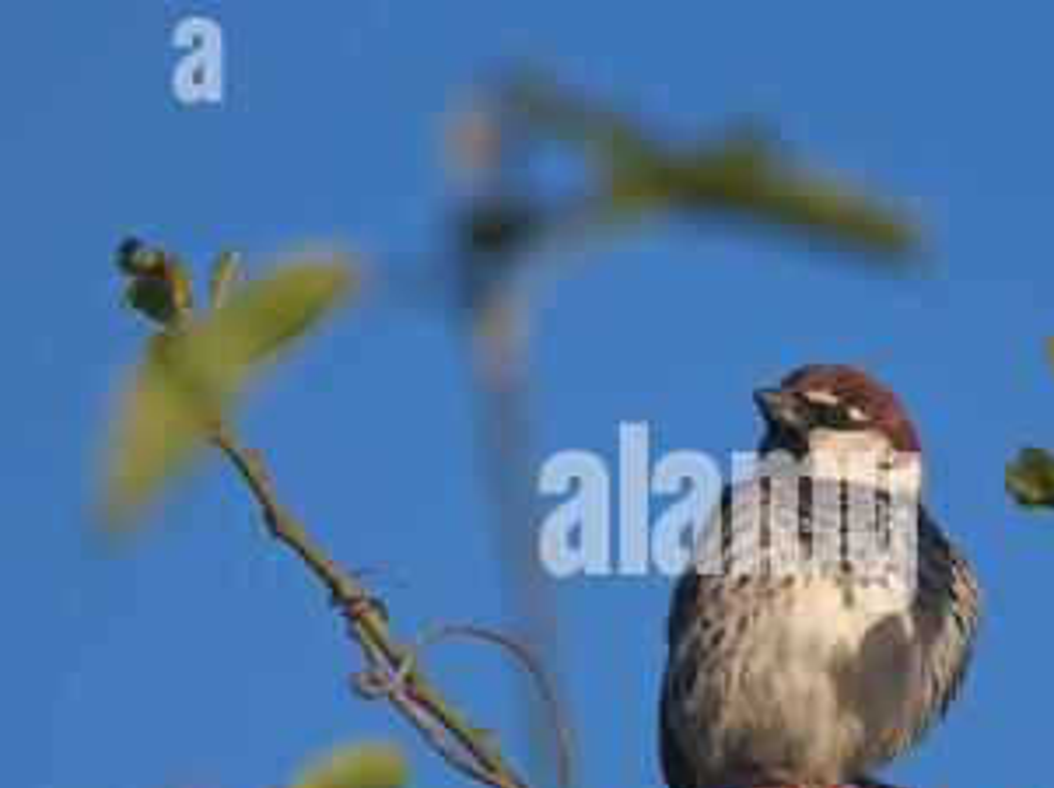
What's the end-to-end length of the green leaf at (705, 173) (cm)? about 7.0 centimetres
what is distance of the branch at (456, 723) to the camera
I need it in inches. about 24.4 inches
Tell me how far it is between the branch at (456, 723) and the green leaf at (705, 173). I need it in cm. about 22.9 centimetres
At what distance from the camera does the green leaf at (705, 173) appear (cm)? about 42.5 centimetres
